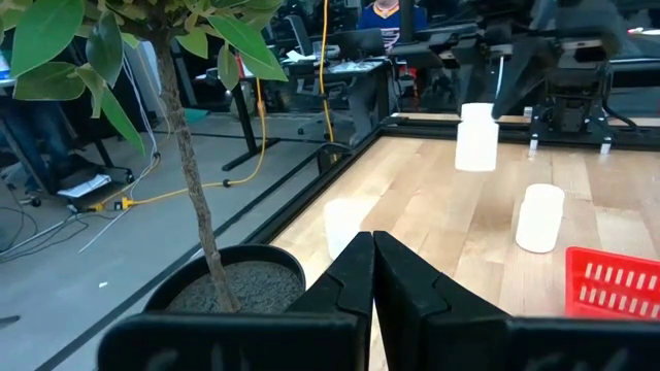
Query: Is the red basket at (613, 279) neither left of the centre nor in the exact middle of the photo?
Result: yes
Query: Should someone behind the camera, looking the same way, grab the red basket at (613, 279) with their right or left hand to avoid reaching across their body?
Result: right
